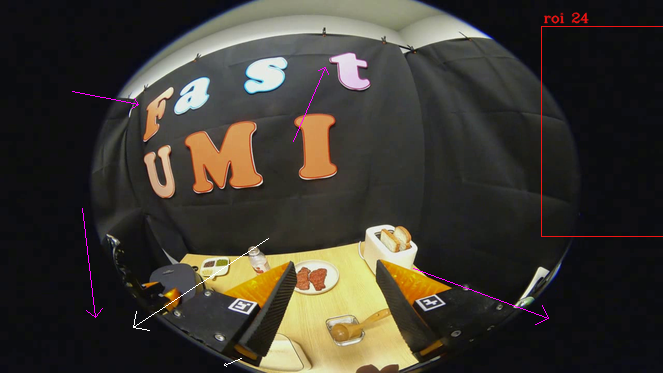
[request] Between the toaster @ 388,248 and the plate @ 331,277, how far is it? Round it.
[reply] 0.23 m
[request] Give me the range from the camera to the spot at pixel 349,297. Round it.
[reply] 0.42 m
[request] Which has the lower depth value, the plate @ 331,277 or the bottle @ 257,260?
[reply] The bottle
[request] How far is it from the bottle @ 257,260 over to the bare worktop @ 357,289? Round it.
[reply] 0.34 m
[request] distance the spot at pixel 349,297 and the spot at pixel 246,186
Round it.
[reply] 0.61 m
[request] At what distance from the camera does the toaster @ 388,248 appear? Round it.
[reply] 0.47 m
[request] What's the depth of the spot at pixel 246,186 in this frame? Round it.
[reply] 0.62 m
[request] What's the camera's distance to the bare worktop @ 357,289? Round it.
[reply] 0.45 m
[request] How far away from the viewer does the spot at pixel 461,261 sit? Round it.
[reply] 0.54 m
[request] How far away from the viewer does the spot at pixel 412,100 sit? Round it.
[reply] 0.67 m
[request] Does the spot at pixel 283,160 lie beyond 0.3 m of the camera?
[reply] Yes
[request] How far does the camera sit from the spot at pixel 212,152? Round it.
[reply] 0.53 m
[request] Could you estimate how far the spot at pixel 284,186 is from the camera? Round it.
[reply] 0.66 m
